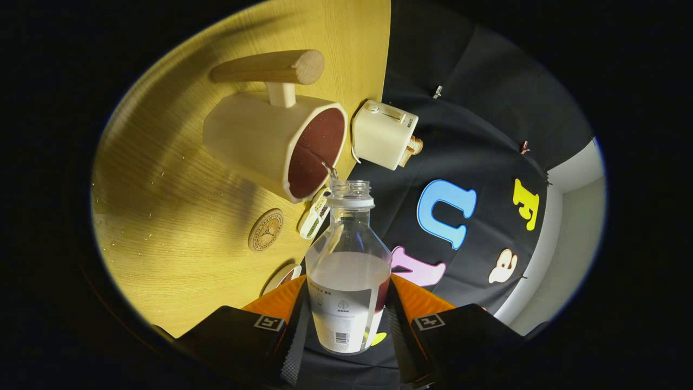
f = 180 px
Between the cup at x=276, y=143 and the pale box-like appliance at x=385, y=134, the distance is 37.4 cm.
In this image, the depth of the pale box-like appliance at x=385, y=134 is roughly 41.1 cm.
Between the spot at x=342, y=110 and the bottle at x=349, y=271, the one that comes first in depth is the bottle at x=349, y=271.
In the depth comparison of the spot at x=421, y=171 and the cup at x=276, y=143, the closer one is the cup at x=276, y=143.
